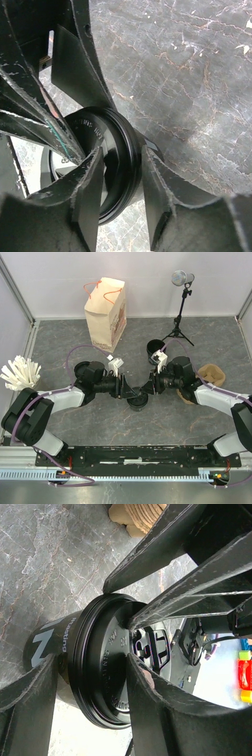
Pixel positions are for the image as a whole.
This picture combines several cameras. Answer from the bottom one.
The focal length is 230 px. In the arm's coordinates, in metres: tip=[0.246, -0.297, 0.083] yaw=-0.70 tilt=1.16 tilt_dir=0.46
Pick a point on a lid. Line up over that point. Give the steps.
Lid: pixel (104, 635)
Spot straight below the gripper: (90, 658)
Gap right in the image ≈ -0.009 m (measured in the arm's xy plane; from this camera angle, the point appears right of the landing spot)
Gap up in the image ≈ 0.014 m
Image right, in the arm's axes = (cos(yaw), sin(yaw)) = (cos(-0.70), sin(-0.70)) = (0.765, -0.644)
Image up, in the arm's axes = (-sin(yaw), cos(yaw)) = (0.644, 0.765)
Move = gap right × image right + gap up × image up = -0.009 × (0.765, -0.644) + 0.014 × (0.644, 0.765) = (0.002, 0.017) m
New position = tip + move = (0.246, -0.297) + (0.002, 0.017) = (0.248, -0.280) m
Distance to move = √(0.002² + 0.017²) = 0.017 m
Lined up before the move (within 0.02 m)? 0.017 < 0.02, so yes
